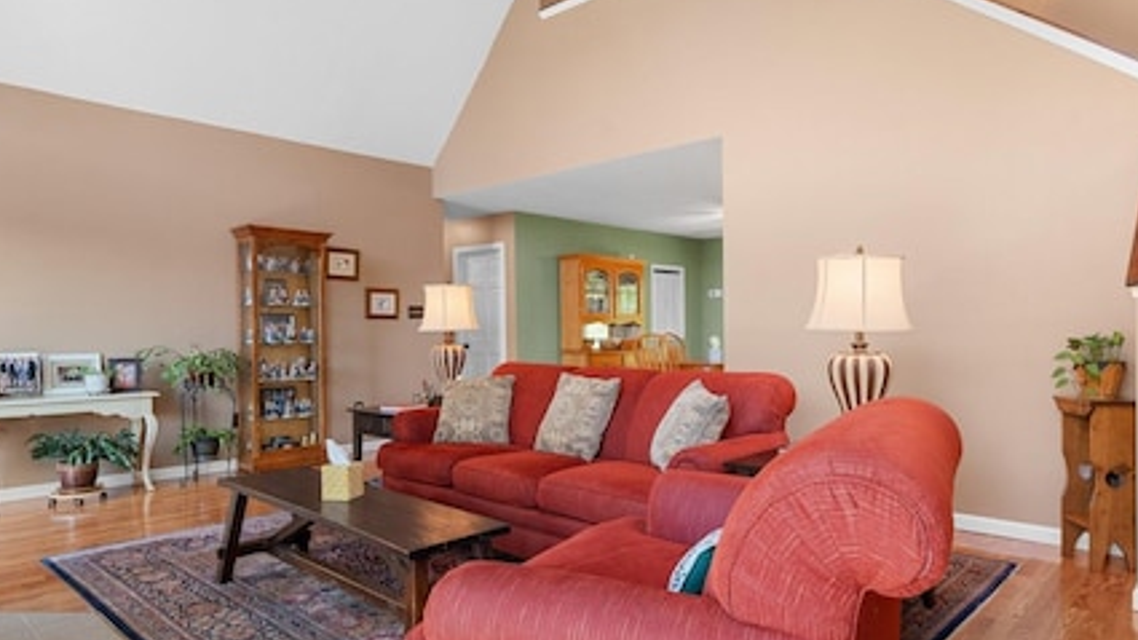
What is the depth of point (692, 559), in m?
1.469
